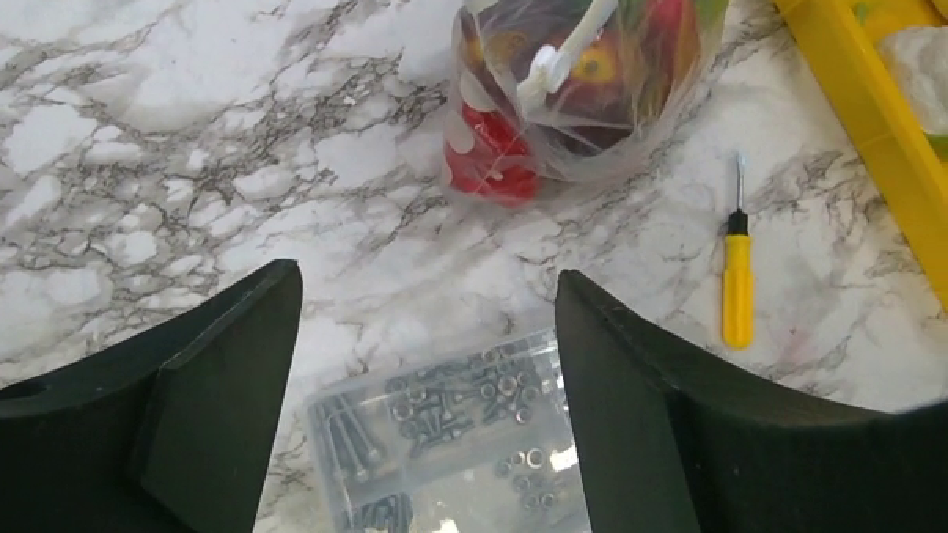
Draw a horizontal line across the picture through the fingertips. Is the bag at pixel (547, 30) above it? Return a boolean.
True.
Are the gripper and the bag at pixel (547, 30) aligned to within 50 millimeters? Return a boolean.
false
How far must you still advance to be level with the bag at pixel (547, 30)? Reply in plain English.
The fingertips would draw even with the bag at pixel (547, 30) after a forward move of 19 centimeters.
